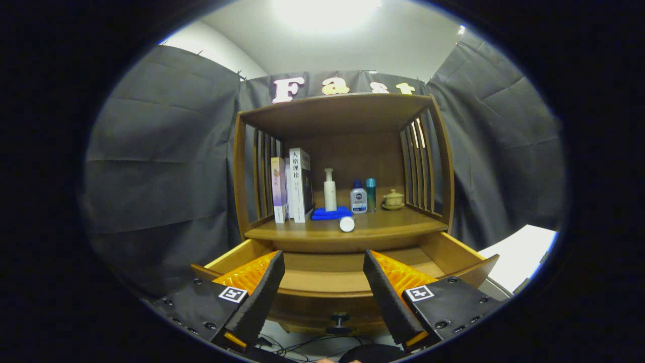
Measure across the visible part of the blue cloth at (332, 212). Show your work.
Real size ~ 12.6 cm
Edges: (312, 215), (349, 211)
Size in the image = sqrt((349 - 312)**2 + (215 - 211)**2) = 37 px
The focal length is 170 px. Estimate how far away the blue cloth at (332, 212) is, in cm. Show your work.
Distance = focal length * real size / size in the image = 170 * 12.6 / 37 = 57.9 cm
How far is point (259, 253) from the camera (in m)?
0.40
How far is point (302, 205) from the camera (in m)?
0.51
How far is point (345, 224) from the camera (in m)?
0.39
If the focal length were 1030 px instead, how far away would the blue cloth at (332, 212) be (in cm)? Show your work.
Distance = focal length * real size / size in the image = 1030 * 12.6 / 37 = 350.8 cm
